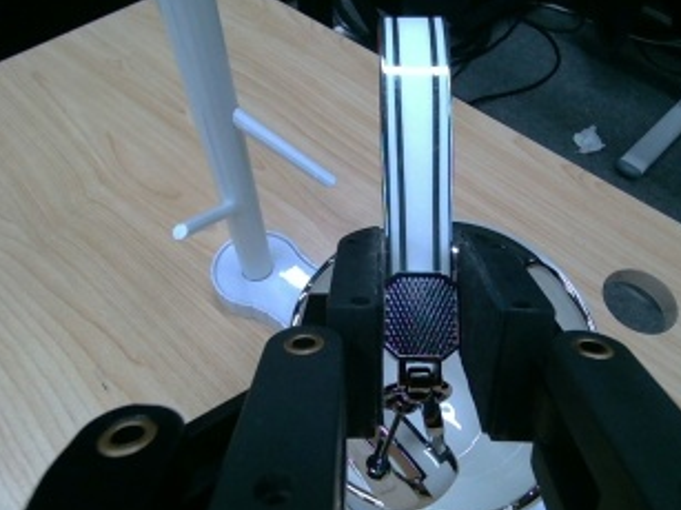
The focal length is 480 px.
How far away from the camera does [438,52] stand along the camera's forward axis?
0.332 ft

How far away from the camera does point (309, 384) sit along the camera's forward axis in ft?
0.21

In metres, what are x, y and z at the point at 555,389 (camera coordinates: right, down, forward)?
(0.032, 0.020, 0.069)

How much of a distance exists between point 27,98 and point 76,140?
0.250ft

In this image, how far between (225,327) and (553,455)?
0.846ft

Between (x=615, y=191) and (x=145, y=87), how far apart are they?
406 mm

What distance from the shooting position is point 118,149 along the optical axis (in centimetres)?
39.5

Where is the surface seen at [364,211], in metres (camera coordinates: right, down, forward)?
(0.019, -0.032, 0.356)

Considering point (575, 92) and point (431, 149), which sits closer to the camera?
point (431, 149)

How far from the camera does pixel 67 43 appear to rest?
0.48m

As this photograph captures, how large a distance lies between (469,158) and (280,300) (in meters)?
0.20

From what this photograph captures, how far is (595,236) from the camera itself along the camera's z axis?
1.107ft

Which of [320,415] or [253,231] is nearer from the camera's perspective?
[320,415]

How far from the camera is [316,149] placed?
0.39 meters

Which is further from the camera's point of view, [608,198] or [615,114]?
[615,114]

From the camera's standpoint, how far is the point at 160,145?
0.40 metres

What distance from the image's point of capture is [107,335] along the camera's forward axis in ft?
1.00
